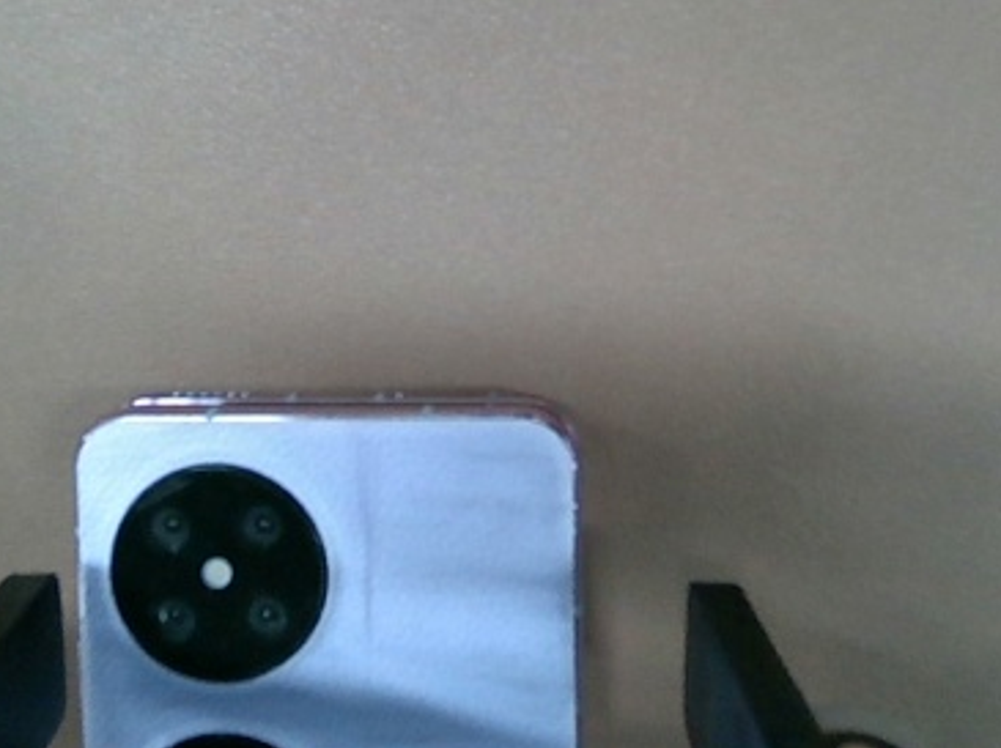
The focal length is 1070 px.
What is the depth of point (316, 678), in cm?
15.6
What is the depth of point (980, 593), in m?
0.17
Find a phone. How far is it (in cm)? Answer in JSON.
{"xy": [333, 615], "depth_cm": 15.6}
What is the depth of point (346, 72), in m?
0.17
